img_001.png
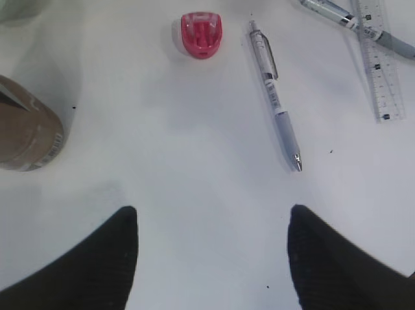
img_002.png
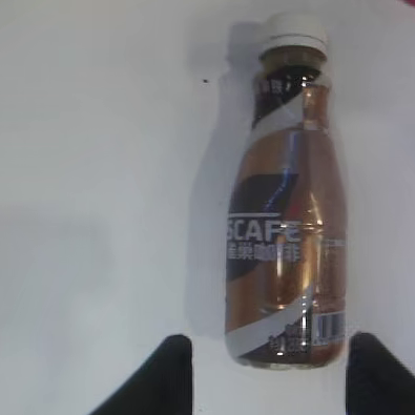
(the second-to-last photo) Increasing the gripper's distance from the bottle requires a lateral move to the right.
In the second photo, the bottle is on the right.
